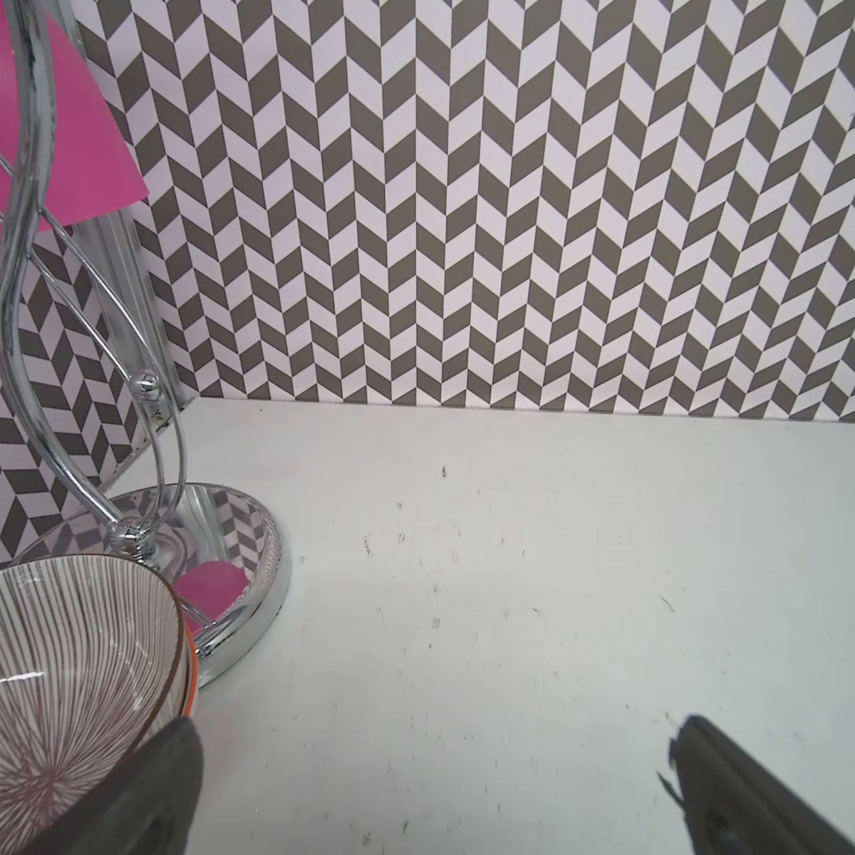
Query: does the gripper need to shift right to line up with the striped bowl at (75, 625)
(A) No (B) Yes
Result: (A) No
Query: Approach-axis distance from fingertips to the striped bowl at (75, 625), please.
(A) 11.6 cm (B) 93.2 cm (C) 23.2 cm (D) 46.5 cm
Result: (A) 11.6 cm
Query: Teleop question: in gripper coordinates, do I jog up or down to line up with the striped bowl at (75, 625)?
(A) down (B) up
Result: (A) down
